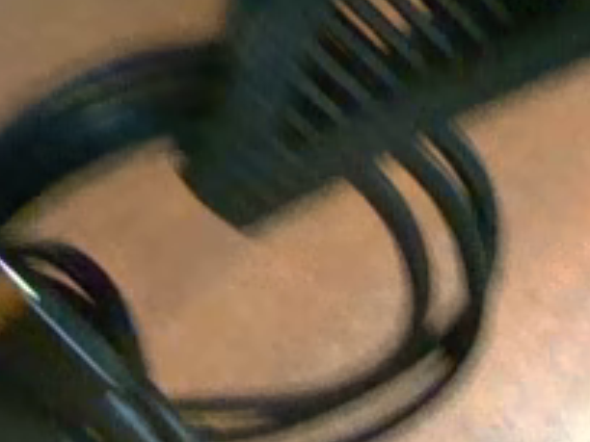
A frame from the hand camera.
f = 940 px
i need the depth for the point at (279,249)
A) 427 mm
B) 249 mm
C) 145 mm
A
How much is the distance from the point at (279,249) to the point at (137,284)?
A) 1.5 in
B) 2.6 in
B
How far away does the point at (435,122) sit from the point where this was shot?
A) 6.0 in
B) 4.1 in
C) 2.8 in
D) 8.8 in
A
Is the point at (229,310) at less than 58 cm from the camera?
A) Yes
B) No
A
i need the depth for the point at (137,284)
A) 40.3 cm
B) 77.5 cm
A
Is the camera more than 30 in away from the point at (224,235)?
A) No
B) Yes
A
